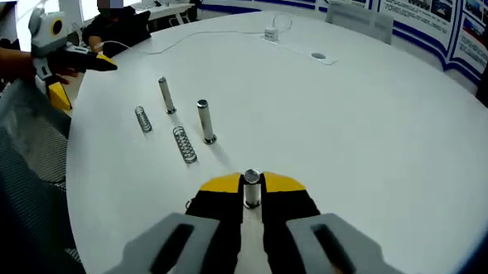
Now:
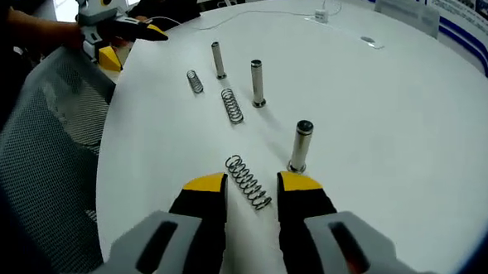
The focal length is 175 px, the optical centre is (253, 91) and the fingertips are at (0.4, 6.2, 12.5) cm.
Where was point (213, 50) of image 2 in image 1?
[160, 86]
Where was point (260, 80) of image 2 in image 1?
[208, 119]
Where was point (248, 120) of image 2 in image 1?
[201, 158]
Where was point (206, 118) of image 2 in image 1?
[160, 159]
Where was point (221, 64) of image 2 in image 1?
[170, 99]
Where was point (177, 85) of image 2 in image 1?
[127, 122]
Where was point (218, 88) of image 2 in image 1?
[169, 124]
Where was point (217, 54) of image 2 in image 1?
[165, 89]
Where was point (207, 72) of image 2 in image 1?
[157, 106]
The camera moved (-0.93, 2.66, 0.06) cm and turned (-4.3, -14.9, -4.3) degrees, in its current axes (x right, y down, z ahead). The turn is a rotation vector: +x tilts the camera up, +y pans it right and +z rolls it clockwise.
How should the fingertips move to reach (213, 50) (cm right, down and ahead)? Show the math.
Same point in image 1: (160, 86)
Lens distortion: large, but it has little effect on this depth
With the camera's turn undone = (160, 86) rotated by (4.3, 14.9, 4.3) degrees = (213, 69)
Disparity in y = 69 - 50 = 19 px
Pixels from centre = 69 - 91 = -22 px
Depth = (focal length · move down - pixels from centre · move ahead) / disparity = (175 · 2.66 - (-22) · 0.06) / 19 = (465.5 - (-1.32)) / 19 = 466.82 / 19 = 24.6 cm
Right of the camera ≈ -5.8 cm
Down from the camera ≈ -6.0 cm
From the fingertips = (right, down, depth) - fingertips = (-5.8, -6.0, 24.6) - (0.4, 6.2, 12.5) = (-6.2, -12.2, 12.1) cm
Between the fingers? no
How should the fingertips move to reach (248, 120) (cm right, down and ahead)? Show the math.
Same point in image 1: (201, 158)
Lens distortion: too large to triangulate
Estimated depth ≈ 19.7 cm
Right of the camera = (x - centre x) · depth / focal length = (248 - 253) · 19.7 / 175 = -0.6 cm
Down from the camera = (y - centre y) · depth / focal length = (120 - 91) · 19.7 / 175 = 3.3 cm
From the fingertips = (right, down, depth) - fingertips = (-0.6, 3.3, 19.7) - (0.4, 6.2, 12.5) = (-1.0, -2.9, 7.2) cm
Between the fingers? no
